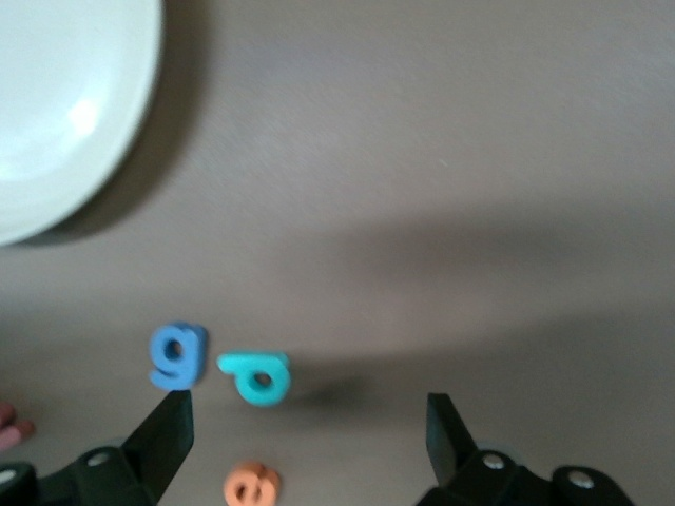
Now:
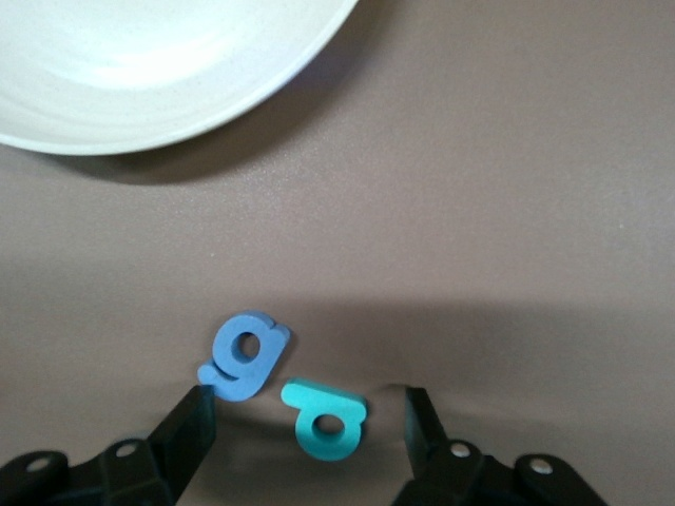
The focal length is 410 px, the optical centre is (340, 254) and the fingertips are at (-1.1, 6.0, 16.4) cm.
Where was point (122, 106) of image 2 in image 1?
[39, 189]
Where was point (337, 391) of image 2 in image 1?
[256, 352]
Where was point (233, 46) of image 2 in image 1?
[97, 116]
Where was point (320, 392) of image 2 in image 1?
[244, 356]
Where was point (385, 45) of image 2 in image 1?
[210, 66]
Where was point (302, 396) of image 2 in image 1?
[232, 363]
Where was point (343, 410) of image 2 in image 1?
[266, 365]
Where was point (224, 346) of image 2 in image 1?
[159, 355]
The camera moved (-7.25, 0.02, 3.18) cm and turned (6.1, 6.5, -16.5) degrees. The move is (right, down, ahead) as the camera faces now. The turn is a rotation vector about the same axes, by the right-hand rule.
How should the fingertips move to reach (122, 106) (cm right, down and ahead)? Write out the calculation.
In image 1: (39, 189)
Lens distortion: small
Without the rotation = (39, 189) rotated by (-6.1, -6.5, 16.5) degrees = (-2, 134)
Disparity in x = -2 - 122 = -124 px
Pixels from centre = -2 - 340 = -342 px
Depth = (focal length × move right - pixels from centre × move ahead) / disparity = (410 × (-7.25) - (-342) × 3.18) / (-124) = (-2972.5 - (-1087.56)) / (-124) = -1884.94 / (-124) = 15.2 cm
Right of the camera ≈ -8.2 cm
Down from the camera ≈ -5.6 cm
Offset = (right, down, depth) - fingertips = (-8.2, -5.6, 15.2) - (-1.1, 6.0, 16.4) = (-7.1, -11.6, -1.2) cm
Is that point where the fingertips would close? no
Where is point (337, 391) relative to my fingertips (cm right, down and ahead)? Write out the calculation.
In image 1: (256, 352)
Lens distortion: small
Without the rotation = (256, 352) rotated by (-6.1, -6.5, 16.5) degrees = (171, 366)
Disparity in x = 171 - 337 = -166 px
Pixels from centre = 171 - 340 = -169 px
Depth = (focal length × move right - pixels from centre × move ahead) / disparity = (410 × (-7.25) - (-169) × 3.18) / (-166) = (-2972.5 - (-537.42)) / (-166) = -2435.08 / (-166) = 14.7 cm
Right of the camera = (x - centre x) × depth / focal length = (337 - 340) × 14.7 / 410 = -0.1 cm
Down from the camera = (y - centre y) × depth / focal length = (391 - 254) × 14.7 / 410 = 4.9 cm
Offset = (right, down, depth) - fingertips = (-0.1, 4.9, 14.7) - (-1.1, 6.0, 16.4) = (1.0, -1.1, -1.7) cm
Is that point where the fingertips would close? maybe
